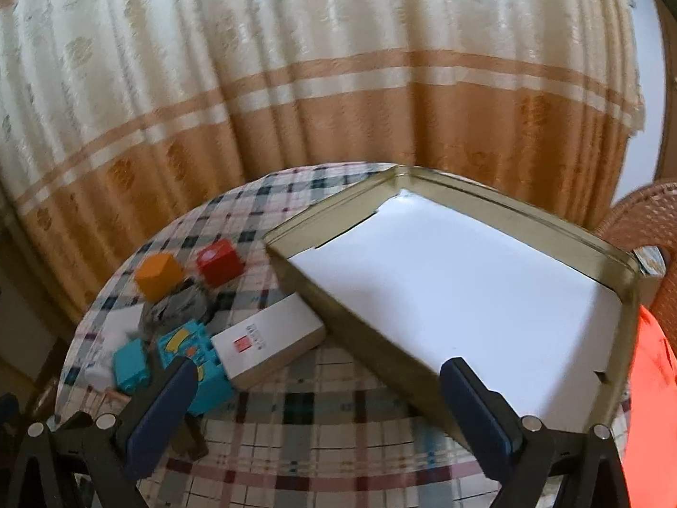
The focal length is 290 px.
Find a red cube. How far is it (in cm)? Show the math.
Location: (218, 261)
Endpoints: (208, 245), (228, 280)
Size in pixels = sqrt((228 - 208)^2 + (280 - 245)^2) = 40 px
Real size: about 4.3 cm
Depth = focal length * real size / size in pixels = 290 * 4.3 / 40 = 31.2 cm
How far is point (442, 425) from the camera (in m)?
0.148
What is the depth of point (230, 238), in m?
0.360
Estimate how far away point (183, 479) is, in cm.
14.8
